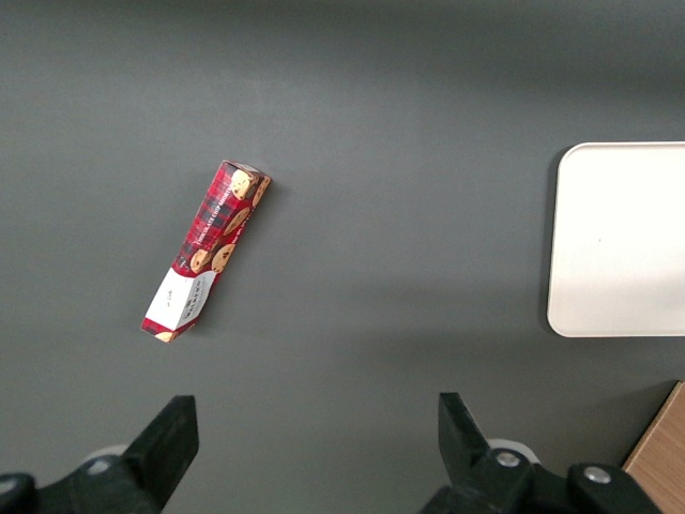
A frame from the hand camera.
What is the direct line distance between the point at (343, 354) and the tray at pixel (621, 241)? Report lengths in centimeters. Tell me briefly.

39.8 cm or so.

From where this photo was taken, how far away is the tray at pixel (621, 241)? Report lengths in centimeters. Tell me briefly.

Roughly 54.4 cm.

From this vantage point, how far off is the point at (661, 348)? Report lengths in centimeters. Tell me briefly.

I'd estimate 57.3 cm.

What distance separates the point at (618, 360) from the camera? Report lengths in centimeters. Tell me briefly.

The camera is 57.3 cm from the point at (618, 360).

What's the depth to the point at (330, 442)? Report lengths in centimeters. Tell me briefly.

Approximately 59.3 cm.

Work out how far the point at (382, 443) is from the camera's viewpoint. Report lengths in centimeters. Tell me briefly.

The camera is 59.4 cm from the point at (382, 443).

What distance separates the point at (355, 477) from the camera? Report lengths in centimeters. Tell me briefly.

I'd estimate 60.6 cm.

